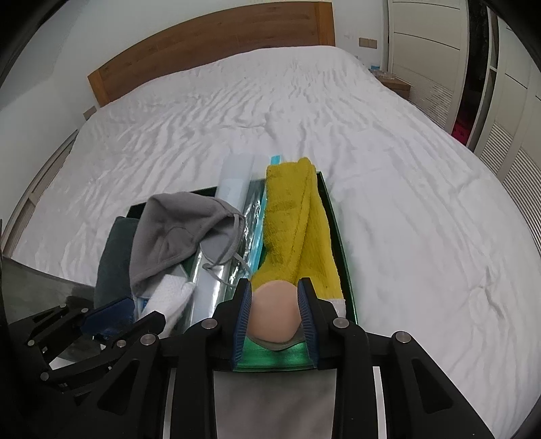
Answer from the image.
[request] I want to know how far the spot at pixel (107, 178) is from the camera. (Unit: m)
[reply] 0.358
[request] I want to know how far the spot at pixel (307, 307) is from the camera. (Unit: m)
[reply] 0.092
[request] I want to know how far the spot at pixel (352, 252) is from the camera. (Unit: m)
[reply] 0.183
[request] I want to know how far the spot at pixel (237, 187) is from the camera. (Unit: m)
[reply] 0.213
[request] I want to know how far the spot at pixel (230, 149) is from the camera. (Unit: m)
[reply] 0.326
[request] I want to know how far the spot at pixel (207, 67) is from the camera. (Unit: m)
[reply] 0.748
